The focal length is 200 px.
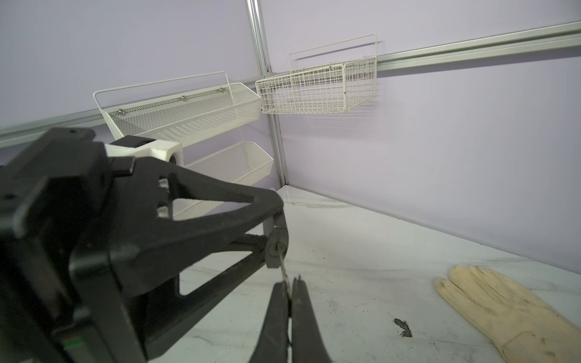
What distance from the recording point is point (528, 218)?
0.414m

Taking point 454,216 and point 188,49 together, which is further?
point 188,49

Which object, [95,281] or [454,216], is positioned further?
[454,216]

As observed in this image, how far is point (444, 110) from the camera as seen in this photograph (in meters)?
0.436

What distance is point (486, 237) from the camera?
0.477 metres

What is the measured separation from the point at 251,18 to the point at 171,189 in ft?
2.379

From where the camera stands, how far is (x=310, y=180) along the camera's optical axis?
802 mm

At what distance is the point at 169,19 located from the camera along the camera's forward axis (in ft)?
1.633

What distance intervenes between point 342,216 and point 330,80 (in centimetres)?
37.2

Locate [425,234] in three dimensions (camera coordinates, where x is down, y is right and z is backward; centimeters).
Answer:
(14.0, 35.3, -51.7)

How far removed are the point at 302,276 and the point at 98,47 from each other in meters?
0.630

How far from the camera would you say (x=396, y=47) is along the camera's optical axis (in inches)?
17.47

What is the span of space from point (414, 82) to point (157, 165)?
529 mm

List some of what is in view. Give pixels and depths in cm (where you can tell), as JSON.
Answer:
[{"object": "key", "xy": [283, 271]}, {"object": "keyhole", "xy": [277, 247], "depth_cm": 12.3}]

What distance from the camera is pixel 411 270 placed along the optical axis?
0.442 meters

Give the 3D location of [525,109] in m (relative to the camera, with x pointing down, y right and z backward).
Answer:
(-0.110, 0.422, -0.360)

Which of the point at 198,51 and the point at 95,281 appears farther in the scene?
the point at 198,51

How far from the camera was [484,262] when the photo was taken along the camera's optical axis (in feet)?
1.409
